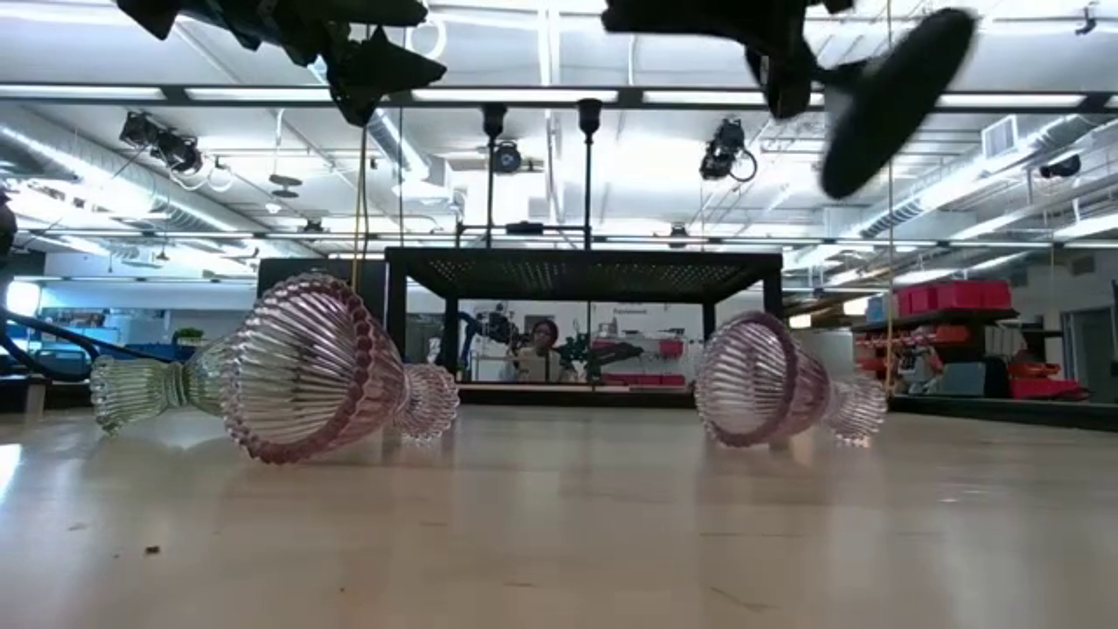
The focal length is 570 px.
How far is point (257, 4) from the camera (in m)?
0.364
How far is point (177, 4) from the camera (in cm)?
38.7
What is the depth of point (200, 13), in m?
0.387
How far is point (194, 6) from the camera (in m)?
0.382
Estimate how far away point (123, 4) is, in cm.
37.8
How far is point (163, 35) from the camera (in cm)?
40.8
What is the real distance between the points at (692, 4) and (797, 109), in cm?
9.3
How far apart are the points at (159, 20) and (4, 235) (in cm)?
18.9
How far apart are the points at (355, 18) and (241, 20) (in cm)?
9.4
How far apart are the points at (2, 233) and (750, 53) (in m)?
0.523
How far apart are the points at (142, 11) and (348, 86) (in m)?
0.141
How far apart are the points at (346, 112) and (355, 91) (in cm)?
3.7
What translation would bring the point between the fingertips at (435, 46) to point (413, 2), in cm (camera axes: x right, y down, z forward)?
-0.8, -1.3, -2.8
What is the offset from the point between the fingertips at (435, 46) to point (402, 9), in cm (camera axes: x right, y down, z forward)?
-1.3, -0.8, -3.0
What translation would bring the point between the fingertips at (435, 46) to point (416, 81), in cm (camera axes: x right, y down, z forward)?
-1.9, 1.2, 2.6
